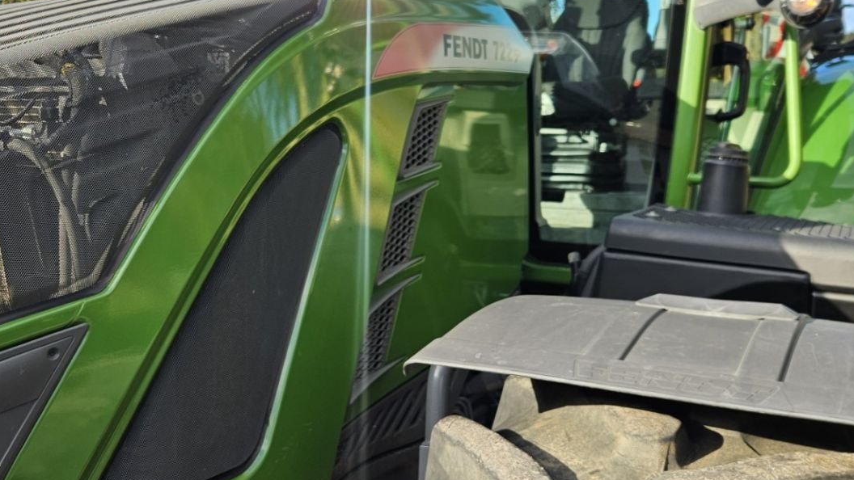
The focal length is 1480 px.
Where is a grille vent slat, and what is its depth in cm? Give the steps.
Position in the image: (399, 233)
Opposite edges: (381, 282), (427, 186)
Span in pixels = √((427 - 381)² + (282 - 186)²) = 106 px
Real span ≈ 17.7 cm
Depth = focal length × real span / span in pixels = 1480 × 17.7 / 106 = 247.1 cm
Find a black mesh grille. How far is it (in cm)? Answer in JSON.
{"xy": [229, 345], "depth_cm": 219.1}
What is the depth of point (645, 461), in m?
2.011
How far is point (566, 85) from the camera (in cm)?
306.3
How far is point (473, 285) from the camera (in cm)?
266.1
